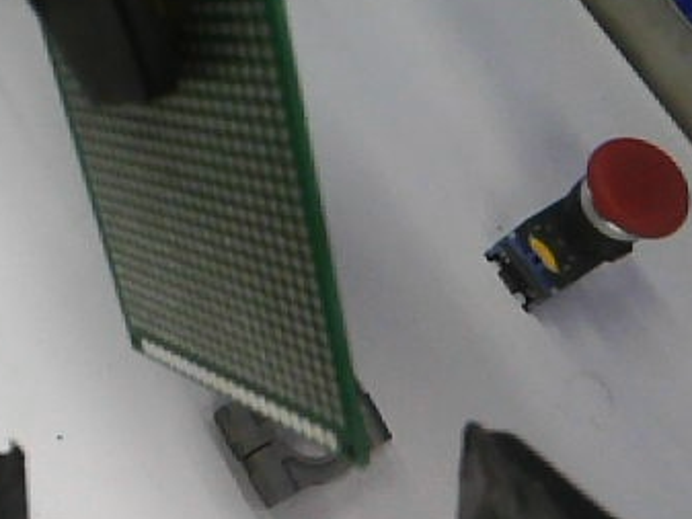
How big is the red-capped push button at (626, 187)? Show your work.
Real span ≈ 3.5 cm
Edge pixels: (590, 187), (686, 187)
Span in pixels = 686 - 590 = 96 px
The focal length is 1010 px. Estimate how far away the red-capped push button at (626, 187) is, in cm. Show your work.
Distance = focal length × real span / span in pixels = 1010 × 3.5 / 96 = 36.8 cm
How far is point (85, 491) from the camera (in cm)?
33.4
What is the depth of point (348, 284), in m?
0.39
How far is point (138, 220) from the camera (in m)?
0.16
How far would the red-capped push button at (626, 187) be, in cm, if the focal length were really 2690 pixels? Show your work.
Distance = focal length × real span / span in pixels = 2690 × 3.5 / 96 = 98.1 cm
